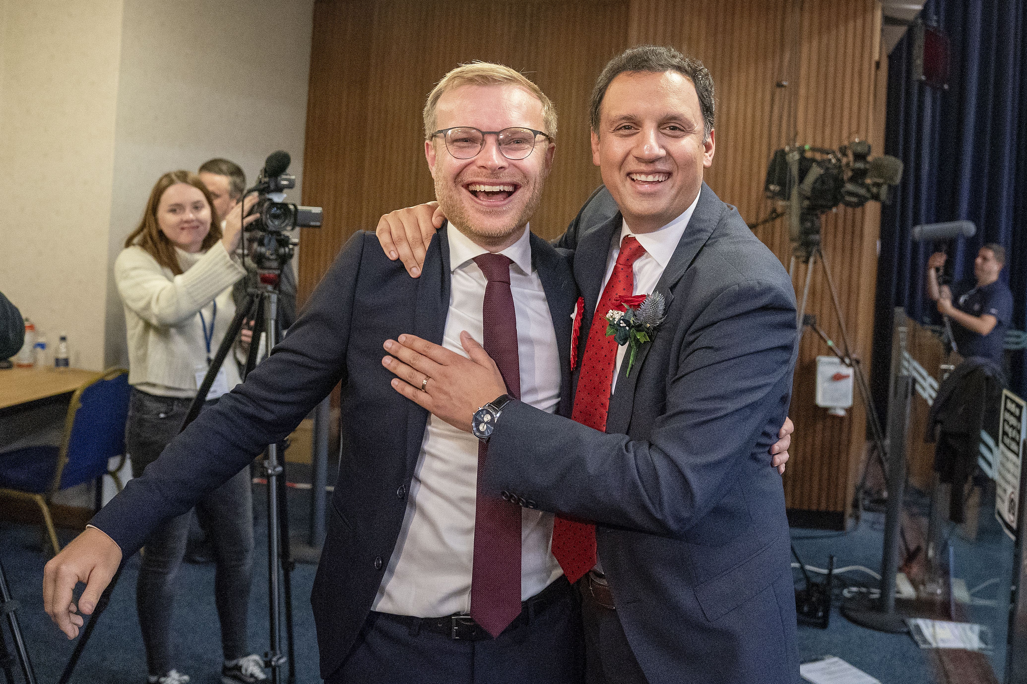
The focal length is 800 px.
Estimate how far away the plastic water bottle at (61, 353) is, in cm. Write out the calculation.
Endpoints: (62, 334), (61, 367)
Real size ≈ 17.2 cm
Size in pixels = √((62 − 61)² + (367 − 334)²) = 33 px
Depth = focal length × real size / size in pixels = 800 × 17.2 / 33 = 417.0 cm
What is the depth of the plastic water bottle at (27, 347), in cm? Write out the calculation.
Endpoints: (25, 318), (23, 367)
Real size ≈ 25.3 cm
Size in pixels = √((25 − 23)² + (367 − 318)²) = 49 px
Depth = focal length × real size / size in pixels = 800 × 25.3 / 49 = 413.1 cm
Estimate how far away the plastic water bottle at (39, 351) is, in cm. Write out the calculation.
Endpoints: (41, 338), (40, 369)
Real size ≈ 16.0 cm
Size in pixels = √((41 − 40)² + (369 − 338)²) = 31 px
Depth = focal length × real size / size in pixels = 800 × 16.0 / 31 = 412.9 cm
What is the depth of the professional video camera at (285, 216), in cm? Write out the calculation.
Endpoints: (278, 150), (278, 269)
Real size ≈ 32.8 cm
Size in pixels = 269 − 150 = 119 px
Depth = focal length × real size / size in pixels = 800 × 32.8 / 119 = 220.5 cm
